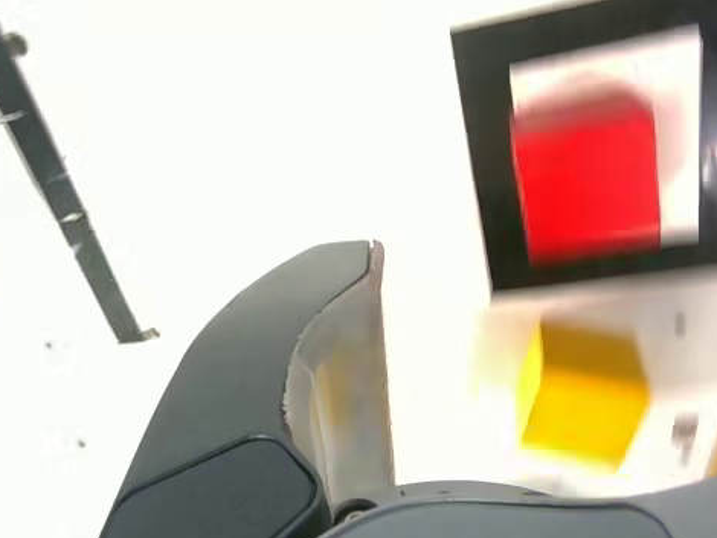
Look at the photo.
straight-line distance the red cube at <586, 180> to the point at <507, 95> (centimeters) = 5
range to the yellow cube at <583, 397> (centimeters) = 22
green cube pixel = can't see any green cube
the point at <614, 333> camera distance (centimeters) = 24
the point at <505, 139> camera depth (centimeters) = 22
